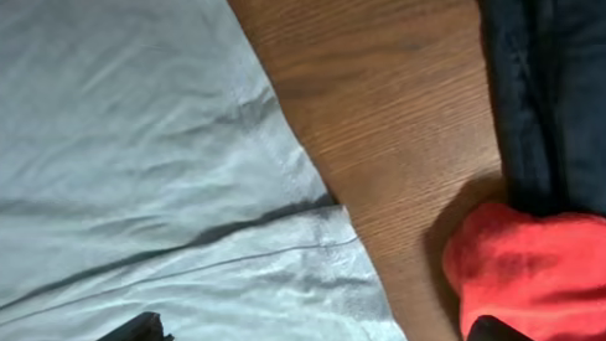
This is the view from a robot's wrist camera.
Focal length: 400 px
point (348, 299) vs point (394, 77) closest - Point (394, 77).
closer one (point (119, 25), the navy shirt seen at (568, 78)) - The navy shirt seen at (568, 78).
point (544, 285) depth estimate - 0.185 m.
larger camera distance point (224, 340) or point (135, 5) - Point (224, 340).
